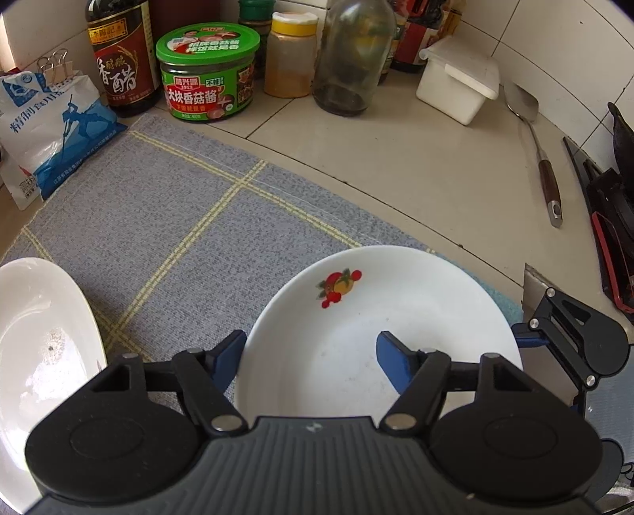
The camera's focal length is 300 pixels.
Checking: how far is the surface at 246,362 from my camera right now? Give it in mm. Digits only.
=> 130
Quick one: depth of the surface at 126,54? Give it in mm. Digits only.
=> 189
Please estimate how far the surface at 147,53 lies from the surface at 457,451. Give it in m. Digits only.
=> 0.365
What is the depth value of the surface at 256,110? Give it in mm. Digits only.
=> 280
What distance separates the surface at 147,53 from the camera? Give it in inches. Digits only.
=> 8.3
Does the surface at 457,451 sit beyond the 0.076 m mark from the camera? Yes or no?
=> No.
